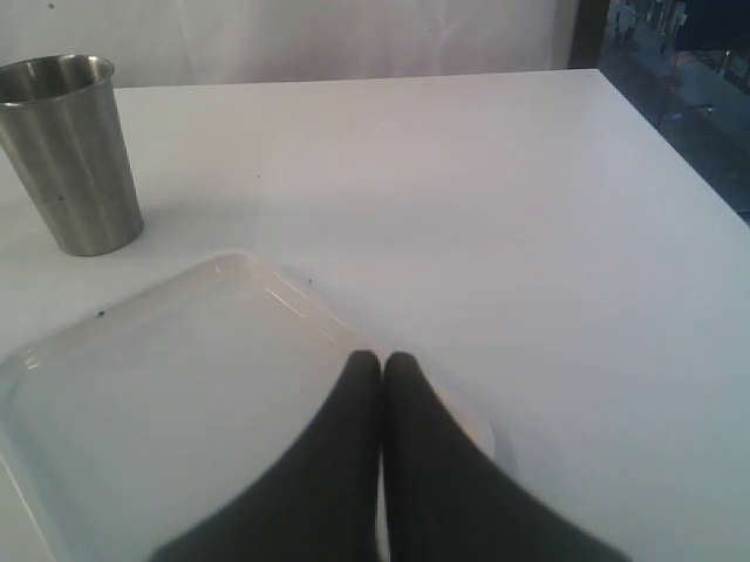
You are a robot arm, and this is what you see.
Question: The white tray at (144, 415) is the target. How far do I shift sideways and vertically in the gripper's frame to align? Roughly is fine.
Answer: 12 centimetres left, 11 centimetres down.

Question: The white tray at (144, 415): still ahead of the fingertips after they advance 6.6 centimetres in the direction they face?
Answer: Yes.

